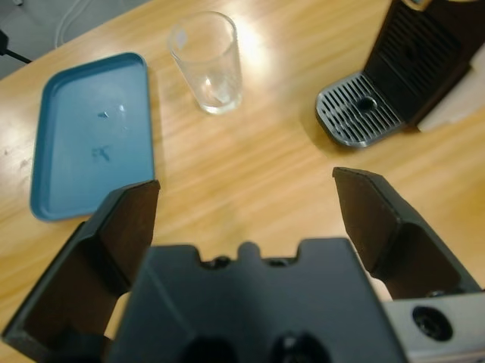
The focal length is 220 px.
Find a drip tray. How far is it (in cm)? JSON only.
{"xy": [356, 116], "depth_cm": 24.9}
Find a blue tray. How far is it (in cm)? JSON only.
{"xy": [93, 144], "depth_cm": 30.9}
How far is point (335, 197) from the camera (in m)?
0.253
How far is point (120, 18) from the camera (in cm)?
37.5
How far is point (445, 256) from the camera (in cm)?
6.1
